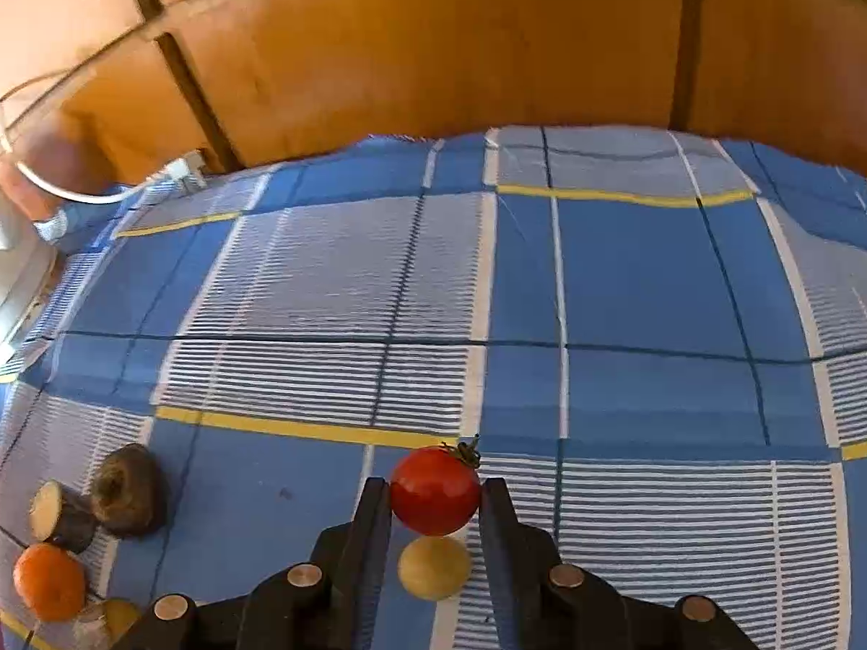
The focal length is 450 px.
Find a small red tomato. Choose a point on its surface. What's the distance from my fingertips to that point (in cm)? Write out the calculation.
Where the fingertips would meet: pixel (437, 495), depth ≈ 12.9 cm
Small red tomato: pixel (434, 491), depth ≈ 11.9 cm
Ahead = object depth - fingertip depth = 11.9 - 12.9 = -1.0 cm
Right of the fingertips ≈ -0.1 cm
Down from the fingertips ≈ -0.4 cm
Straight-line distance = √(ahead² + right² + down²) = √((-1.0)² + (-0.1)² + (-0.4)²) = 1.1 cm
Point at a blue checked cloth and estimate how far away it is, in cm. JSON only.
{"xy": [660, 273], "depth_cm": 20.0}
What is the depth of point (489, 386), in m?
0.186
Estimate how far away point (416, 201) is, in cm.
25.3
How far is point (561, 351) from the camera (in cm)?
18.8
